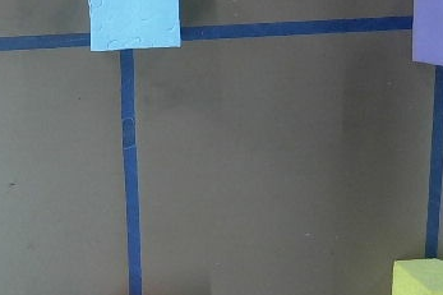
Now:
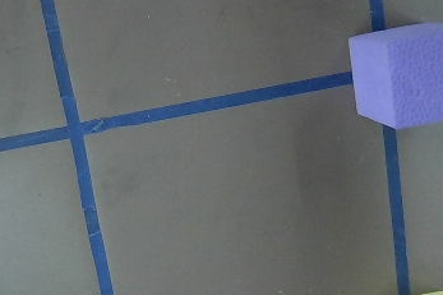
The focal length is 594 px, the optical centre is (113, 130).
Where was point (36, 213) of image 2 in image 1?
[73, 118]
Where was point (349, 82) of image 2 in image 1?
[408, 27]
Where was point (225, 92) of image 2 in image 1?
[283, 19]
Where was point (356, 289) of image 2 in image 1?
[384, 242]
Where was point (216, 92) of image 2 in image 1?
[274, 18]
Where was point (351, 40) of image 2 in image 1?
out of view
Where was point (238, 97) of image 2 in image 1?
[295, 26]
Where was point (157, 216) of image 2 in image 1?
[195, 138]
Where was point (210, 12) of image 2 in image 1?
out of view
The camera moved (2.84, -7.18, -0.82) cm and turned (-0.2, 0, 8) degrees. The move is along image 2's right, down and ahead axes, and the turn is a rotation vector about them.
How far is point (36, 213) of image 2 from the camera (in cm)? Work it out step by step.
Same point in image 1: (73, 118)
Lens distortion: small
Without the rotation = (73, 118) rotated by (0.2, 0, -8) degrees = (72, 122)
Disparity in y = 122 − 213 = -91 px
Pixels from centre = 122 − 130 = -8 px
Depth = (focal length × move down − pixels from centre × move ahead) / disparity = (594 × (-7.18) − (-8) × (-0.82)) / (-91) = (-4264.92 − 6.56) / (-91) = -4271.48 / (-91) = 46.9 cm
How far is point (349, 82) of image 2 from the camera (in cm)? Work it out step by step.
Same point in image 1: (408, 27)
Lens distortion: small
Without the rotation = (408, 27) rotated by (0.2, 0, -8) degrees = (391, -15)
Disparity in y = -15 − 82 = -97 px
Pixels from centre = -15 − 130 = -145 px
Depth = (focal length × move down − pixels from centre × move ahead) / disparity = (594 × (-7.18) − (-145) × (-0.82)) / (-97) = (-4264.92 − 118.9) / (-97) = -4383.82 / (-97) = 45.2 cm
